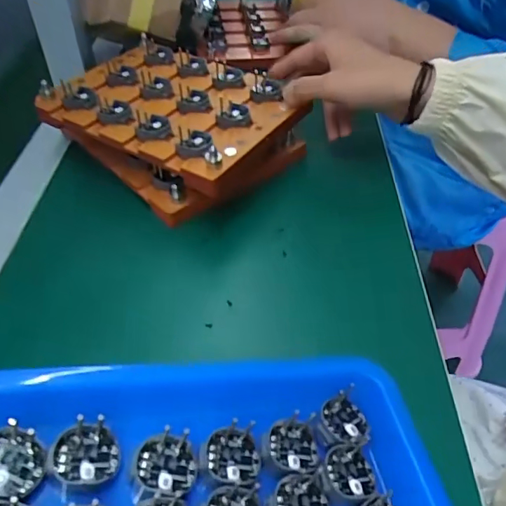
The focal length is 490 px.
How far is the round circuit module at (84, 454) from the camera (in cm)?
20.9
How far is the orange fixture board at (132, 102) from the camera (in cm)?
40.7
